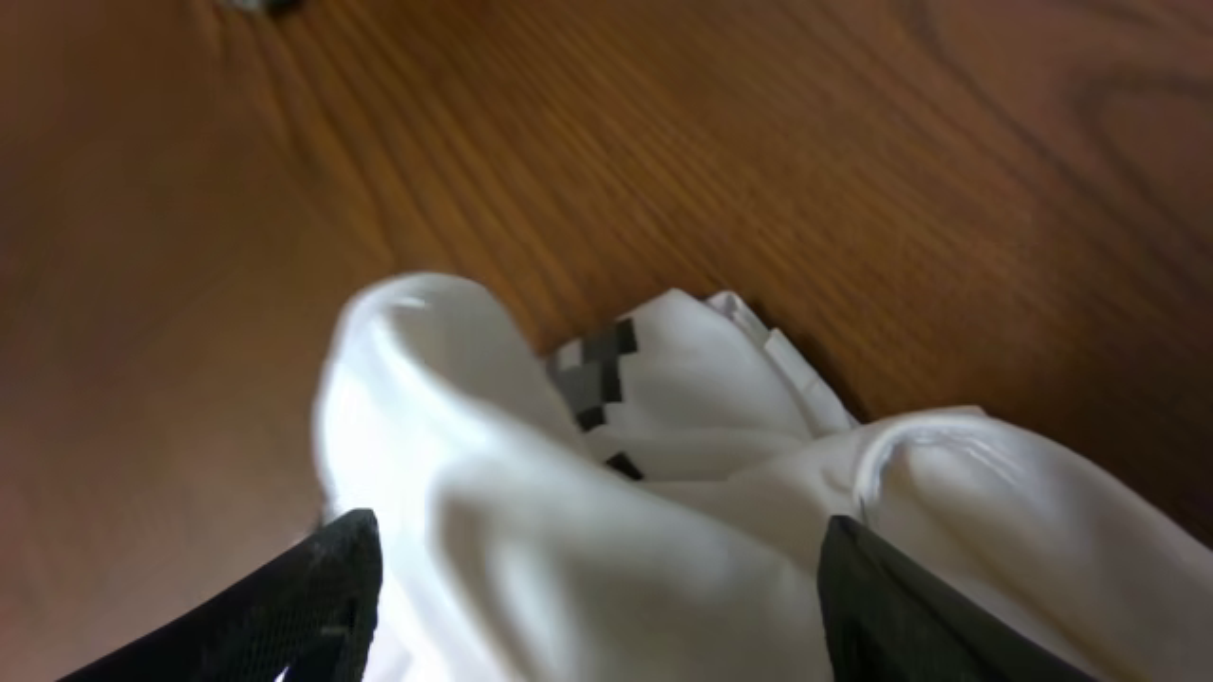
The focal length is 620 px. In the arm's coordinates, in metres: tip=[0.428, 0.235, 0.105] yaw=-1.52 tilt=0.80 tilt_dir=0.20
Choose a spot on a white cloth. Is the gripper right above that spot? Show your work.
White cloth: pixel (575, 574)
Where the gripper would land: (647, 565)
Offset right in the image ≈ -0.021 m
Offset up in the image ≈ -0.003 m
Image right, in the arm's axes = (cos(yaw), sin(yaw)) = (cos(-1.52), sin(-1.52)) = (0.051, -0.999)
Image up, in the arm's axes = (-sin(yaw), cos(yaw)) = (0.999, 0.051)
Move = offset right · image right + offset up · image up = -0.021 · (0.051, -0.999) + (-0.003) · (0.999, 0.051) = (-0.004, 0.021) m
Target = tip + move = (0.428, 0.235) + (-0.004, 0.021) = (0.424, 0.256) m
Length of the move = √((-0.004)² + 0.021²) = 0.021 m
Lined up (within 0.02 m)? 0.021 ≥ 0.02, so no
